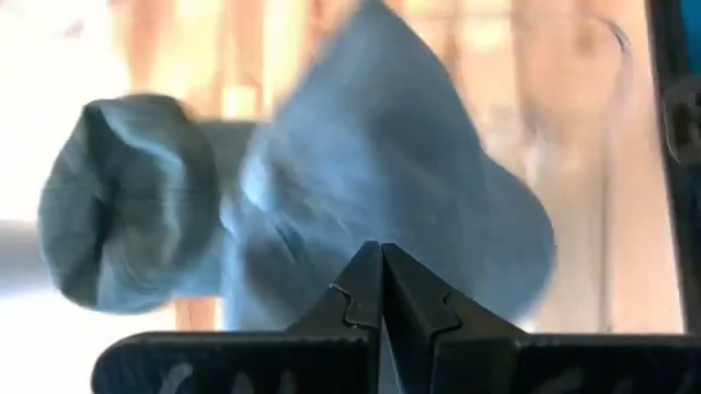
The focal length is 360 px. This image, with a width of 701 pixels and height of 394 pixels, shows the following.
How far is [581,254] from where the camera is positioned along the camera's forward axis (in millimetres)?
262

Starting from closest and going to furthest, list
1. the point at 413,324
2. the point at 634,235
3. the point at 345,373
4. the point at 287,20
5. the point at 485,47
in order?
the point at 345,373
the point at 413,324
the point at 634,235
the point at 485,47
the point at 287,20

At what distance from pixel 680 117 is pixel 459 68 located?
15.6cm

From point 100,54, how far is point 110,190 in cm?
18.1

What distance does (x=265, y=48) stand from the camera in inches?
13.63

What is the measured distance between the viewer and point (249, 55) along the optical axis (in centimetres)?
34.9

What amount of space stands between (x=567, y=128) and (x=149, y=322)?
0.408 meters

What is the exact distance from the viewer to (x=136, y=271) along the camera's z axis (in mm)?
288

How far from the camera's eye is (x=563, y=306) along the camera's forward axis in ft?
0.855

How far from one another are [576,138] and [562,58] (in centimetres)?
6.7

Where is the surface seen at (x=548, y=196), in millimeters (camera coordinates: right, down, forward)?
(151, -3, 273)

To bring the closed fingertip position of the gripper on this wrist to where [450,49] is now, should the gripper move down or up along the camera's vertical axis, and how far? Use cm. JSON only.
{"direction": "up", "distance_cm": 14.9}

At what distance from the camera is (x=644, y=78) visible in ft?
0.878

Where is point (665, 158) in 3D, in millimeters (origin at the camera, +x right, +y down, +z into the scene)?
(224, -30, 252)

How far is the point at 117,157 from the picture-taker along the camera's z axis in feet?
1.060

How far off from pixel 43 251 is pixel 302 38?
0.983 ft

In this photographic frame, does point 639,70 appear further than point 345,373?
Yes

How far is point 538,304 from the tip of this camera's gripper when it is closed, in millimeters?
209

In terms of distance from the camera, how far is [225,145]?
1.006 ft

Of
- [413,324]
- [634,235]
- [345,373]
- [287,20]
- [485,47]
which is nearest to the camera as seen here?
[345,373]

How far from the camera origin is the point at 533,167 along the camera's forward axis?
10.92 inches

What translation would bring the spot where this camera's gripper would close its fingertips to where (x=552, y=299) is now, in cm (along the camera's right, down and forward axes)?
(13.8, 5.5, 15.3)

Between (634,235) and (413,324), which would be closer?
(413,324)

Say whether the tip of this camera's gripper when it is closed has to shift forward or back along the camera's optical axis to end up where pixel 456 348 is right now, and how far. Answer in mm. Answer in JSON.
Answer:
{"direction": "back", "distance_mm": 58}

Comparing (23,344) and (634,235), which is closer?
(634,235)

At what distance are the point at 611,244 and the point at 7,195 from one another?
1.968ft

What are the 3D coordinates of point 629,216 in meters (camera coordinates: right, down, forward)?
(0.203, 0.012, 0.258)
